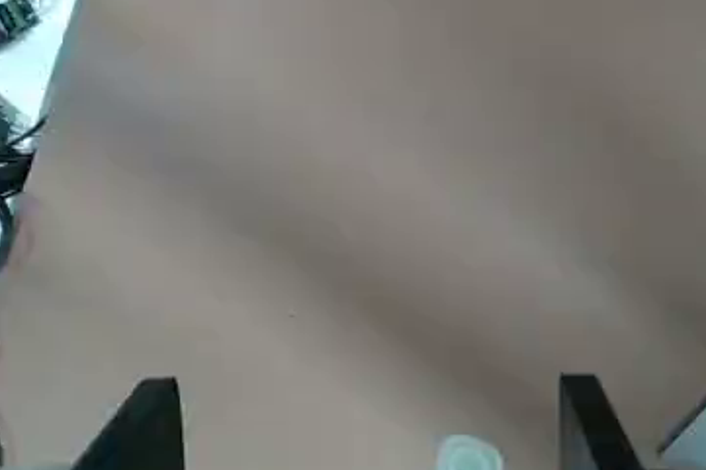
[request] What's the left-right and up-down distance between where the gripper is pointing and the green pen, in cm? Roughly is fine.
[reply] 2 centimetres to the right, 2 centimetres down
